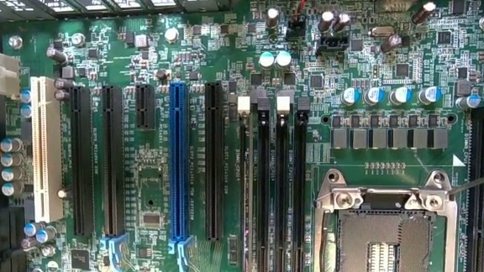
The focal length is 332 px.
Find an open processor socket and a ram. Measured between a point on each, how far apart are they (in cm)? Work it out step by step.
Open processor socket: at (384, 257), depth: about 18.6 cm
Ram: at (246, 195), depth: about 19.2 cm
Gap across the image: about 8.6 cm
Depth gap = 19.2 - 18.6 = 0.6 cm
Straight-line distance = sqrt(gap across the image^2 + depth gap^2) = sqrt(8.6^2 + 0.6^2) = 8.6 cm
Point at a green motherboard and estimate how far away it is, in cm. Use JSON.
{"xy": [156, 212], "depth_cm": 20.2}
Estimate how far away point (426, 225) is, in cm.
18.2
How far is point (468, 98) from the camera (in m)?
0.170
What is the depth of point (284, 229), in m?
0.191
